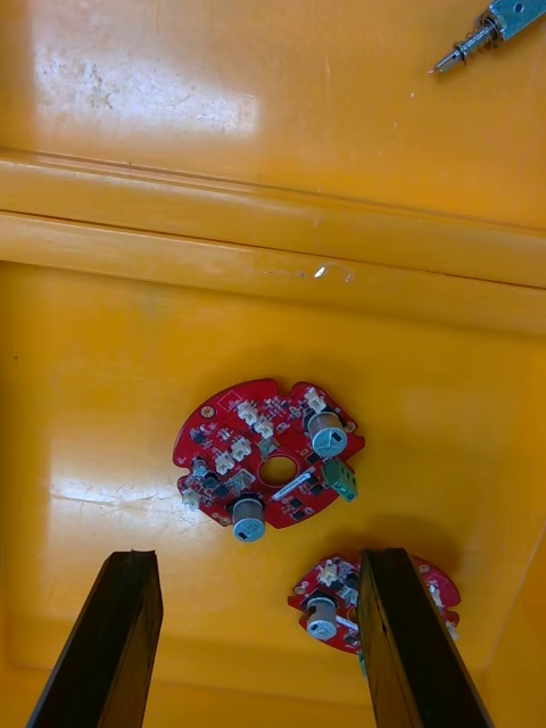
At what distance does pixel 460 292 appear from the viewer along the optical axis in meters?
0.140

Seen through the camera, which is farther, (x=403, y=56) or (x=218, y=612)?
(x=218, y=612)

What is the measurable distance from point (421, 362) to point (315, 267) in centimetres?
10.2

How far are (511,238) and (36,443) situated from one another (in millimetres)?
231

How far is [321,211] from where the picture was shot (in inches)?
5.26

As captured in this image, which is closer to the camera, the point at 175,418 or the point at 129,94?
the point at 129,94

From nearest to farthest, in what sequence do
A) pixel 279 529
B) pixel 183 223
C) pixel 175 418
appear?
pixel 183 223, pixel 175 418, pixel 279 529

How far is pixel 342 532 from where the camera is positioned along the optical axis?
0.246 meters

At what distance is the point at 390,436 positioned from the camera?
0.227 metres

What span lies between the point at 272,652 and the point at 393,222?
0.886 ft

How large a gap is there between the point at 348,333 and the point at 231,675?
237 mm

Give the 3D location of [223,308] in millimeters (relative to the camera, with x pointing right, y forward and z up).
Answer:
(-18, 207, 20)

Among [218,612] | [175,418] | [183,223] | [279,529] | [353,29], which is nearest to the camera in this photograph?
[183,223]

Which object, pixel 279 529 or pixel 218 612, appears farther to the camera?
pixel 218 612

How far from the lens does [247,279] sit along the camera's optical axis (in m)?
0.140

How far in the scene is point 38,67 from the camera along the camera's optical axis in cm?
18.0

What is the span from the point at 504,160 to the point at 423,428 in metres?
0.127

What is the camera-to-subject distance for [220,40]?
0.176 meters

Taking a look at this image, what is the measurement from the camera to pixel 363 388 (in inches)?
8.61

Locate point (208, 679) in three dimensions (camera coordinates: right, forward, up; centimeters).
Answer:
(-3.5, 28.6, -21.2)

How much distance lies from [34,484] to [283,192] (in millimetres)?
199

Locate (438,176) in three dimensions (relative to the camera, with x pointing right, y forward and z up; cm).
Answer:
(7.5, 18.9, 7.5)

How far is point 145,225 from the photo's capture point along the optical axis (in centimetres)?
13.6
